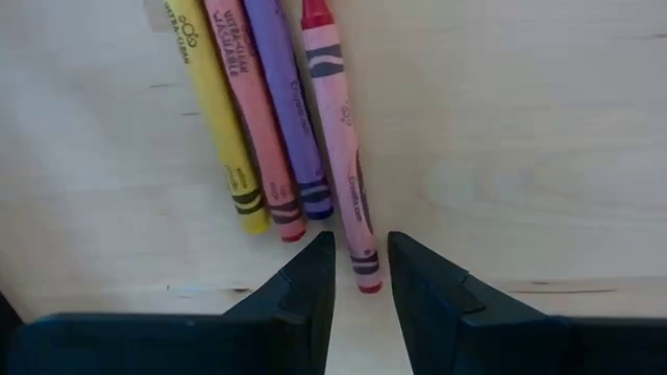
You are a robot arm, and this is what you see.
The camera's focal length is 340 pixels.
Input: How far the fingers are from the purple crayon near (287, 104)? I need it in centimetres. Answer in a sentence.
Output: The purple crayon near (287, 104) sits 5.2 centimetres from the gripper's fingertips.
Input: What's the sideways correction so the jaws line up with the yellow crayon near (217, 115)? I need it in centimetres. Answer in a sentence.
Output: Measured left/right from the fingertips, the yellow crayon near (217, 115) sits 4.2 centimetres to the left.
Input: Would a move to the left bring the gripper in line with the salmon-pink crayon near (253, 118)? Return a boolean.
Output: True
